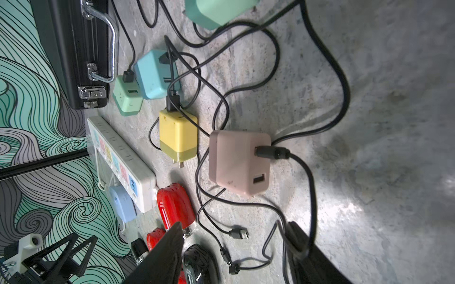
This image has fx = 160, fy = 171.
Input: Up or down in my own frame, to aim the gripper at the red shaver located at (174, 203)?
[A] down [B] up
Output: A
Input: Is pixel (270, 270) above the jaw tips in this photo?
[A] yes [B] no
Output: B
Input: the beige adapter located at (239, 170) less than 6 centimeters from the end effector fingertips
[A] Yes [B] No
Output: A
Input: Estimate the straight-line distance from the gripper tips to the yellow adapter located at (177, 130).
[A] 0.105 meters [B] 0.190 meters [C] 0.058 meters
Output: A
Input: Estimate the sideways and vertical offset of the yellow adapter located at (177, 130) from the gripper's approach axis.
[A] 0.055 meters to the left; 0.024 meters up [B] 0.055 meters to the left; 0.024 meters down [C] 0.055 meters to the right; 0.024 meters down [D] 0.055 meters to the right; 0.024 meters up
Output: A
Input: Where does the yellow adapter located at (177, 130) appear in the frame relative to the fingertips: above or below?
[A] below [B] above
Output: B
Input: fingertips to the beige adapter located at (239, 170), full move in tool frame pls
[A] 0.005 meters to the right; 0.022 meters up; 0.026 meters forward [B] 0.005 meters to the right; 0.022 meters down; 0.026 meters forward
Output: A
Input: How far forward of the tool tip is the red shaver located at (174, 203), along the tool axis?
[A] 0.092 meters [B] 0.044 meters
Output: A
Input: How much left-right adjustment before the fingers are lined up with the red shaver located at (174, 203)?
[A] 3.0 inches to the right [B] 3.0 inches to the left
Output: B
